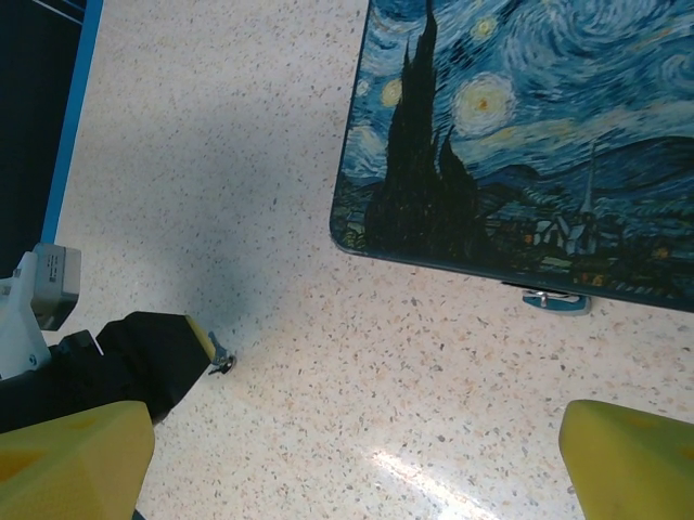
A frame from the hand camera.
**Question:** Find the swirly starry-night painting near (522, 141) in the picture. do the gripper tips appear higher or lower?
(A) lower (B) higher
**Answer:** (A) lower

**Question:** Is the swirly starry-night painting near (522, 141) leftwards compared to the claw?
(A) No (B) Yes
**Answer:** (A) No

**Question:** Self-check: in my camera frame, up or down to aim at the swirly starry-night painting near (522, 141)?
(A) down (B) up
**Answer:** (B) up

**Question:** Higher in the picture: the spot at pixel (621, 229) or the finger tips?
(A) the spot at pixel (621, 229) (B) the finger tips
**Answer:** (A) the spot at pixel (621, 229)

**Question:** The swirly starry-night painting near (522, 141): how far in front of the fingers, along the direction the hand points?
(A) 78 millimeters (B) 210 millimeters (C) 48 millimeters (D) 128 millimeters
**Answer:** (A) 78 millimeters

